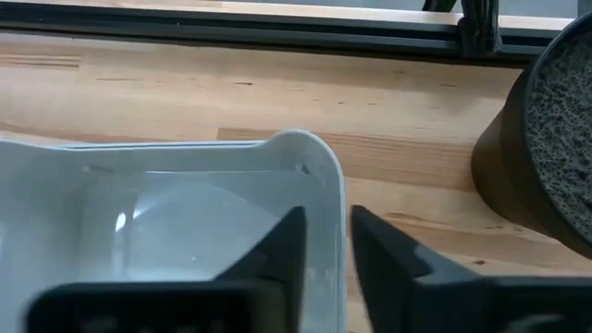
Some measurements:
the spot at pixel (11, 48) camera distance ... 28 cm
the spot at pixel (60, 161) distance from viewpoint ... 19 cm
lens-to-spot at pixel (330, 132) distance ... 23 cm
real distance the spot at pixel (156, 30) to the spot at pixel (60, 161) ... 13 cm
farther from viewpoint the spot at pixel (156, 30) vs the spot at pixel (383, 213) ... The spot at pixel (156, 30)
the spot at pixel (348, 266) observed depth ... 21 cm
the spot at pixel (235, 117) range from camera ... 24 cm
